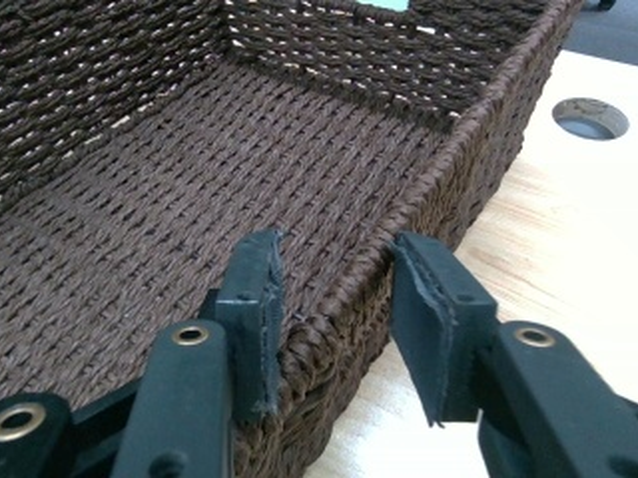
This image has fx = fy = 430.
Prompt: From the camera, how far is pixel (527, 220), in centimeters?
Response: 26.3 cm

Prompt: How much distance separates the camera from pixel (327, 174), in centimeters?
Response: 27.4 cm

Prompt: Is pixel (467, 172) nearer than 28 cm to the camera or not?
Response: Yes

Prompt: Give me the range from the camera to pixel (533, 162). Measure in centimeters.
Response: 29.3 cm

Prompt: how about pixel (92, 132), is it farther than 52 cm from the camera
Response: No

